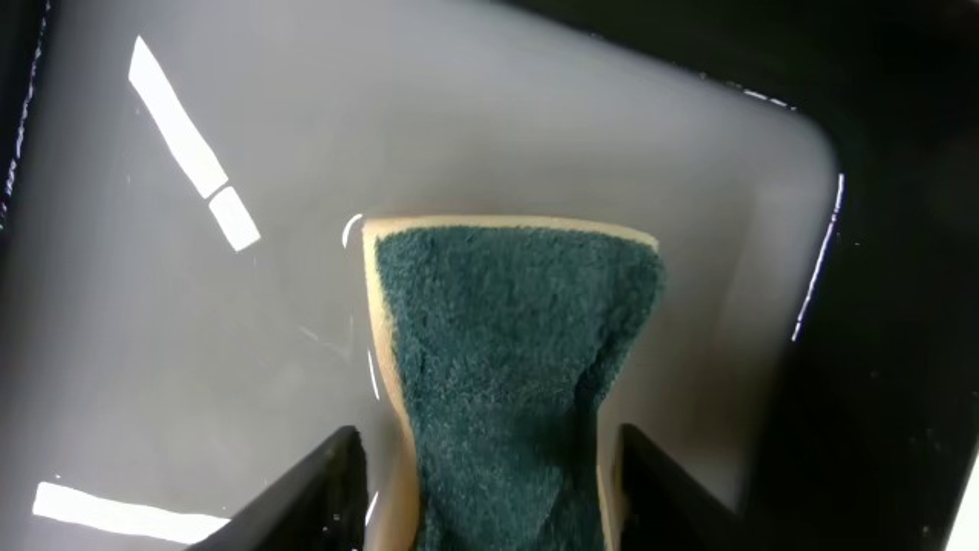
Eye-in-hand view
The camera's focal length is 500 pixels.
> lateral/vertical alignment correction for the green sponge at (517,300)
Shift 0.5cm right and 3.3cm up.
